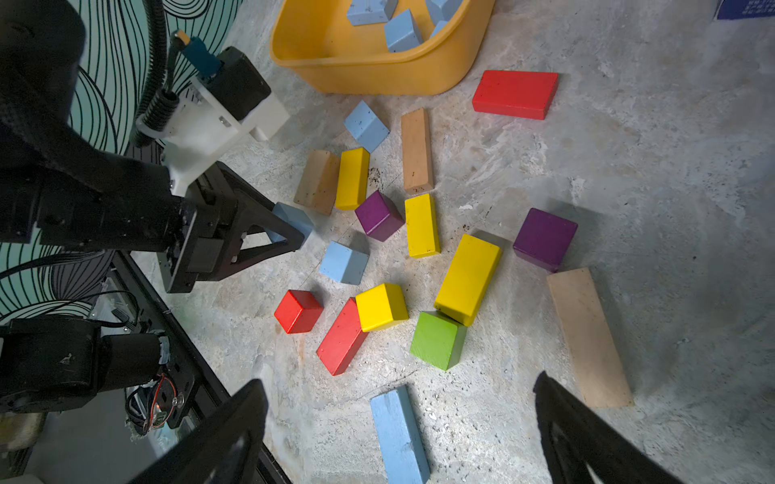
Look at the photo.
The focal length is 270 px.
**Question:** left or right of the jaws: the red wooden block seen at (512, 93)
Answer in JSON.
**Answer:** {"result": "right"}

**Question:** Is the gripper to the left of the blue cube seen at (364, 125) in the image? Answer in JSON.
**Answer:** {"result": false}

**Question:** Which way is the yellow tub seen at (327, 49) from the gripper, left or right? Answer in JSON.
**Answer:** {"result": "left"}

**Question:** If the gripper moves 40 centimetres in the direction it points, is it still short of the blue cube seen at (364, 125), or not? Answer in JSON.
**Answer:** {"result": false}

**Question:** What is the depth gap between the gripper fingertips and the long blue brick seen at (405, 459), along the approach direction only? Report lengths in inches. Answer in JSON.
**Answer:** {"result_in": 2.0}

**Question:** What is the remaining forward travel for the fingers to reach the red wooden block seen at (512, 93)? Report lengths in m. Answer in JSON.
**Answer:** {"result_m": 0.190}

